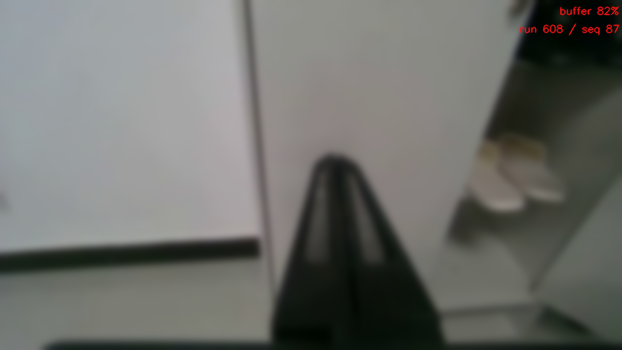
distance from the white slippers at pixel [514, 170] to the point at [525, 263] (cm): 20
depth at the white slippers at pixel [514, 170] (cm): 45
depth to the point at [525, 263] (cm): 54
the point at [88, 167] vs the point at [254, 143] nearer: point at [254, 143]
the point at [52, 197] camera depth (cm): 58
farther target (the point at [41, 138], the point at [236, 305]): point at [236, 305]
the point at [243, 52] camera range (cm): 23
